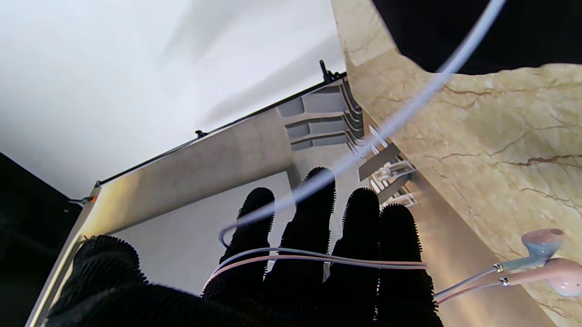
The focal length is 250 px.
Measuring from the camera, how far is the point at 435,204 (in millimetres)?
528

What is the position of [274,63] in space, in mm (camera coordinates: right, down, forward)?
(-57, -671, 1532)

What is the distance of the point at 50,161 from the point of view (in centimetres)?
182.0

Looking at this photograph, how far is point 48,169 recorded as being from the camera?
6.123ft

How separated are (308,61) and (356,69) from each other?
91.1cm

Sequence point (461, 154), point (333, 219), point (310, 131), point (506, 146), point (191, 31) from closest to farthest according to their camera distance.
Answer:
point (506, 146), point (461, 154), point (333, 219), point (310, 131), point (191, 31)

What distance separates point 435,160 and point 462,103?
16.4 centimetres

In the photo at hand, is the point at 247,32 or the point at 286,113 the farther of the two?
the point at 247,32

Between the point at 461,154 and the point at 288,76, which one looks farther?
the point at 288,76

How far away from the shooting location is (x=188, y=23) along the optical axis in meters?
1.335

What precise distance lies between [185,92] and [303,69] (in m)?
0.761

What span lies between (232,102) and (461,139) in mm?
1489

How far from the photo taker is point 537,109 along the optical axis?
0.762 ft

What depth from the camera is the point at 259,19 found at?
1373mm

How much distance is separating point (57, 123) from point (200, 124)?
91.4 cm

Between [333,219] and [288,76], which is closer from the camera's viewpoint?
[333,219]

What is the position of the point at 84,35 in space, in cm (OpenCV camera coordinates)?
(-105.6, -72.5, 129.7)

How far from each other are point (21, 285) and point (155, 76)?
1668 mm

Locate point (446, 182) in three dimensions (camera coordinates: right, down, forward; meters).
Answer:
(0.306, 0.020, 0.467)

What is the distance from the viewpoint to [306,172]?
756mm

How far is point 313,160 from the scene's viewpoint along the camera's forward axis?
79.1cm

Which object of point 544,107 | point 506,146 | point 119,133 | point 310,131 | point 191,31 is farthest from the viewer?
point 119,133

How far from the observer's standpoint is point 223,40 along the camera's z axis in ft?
4.652
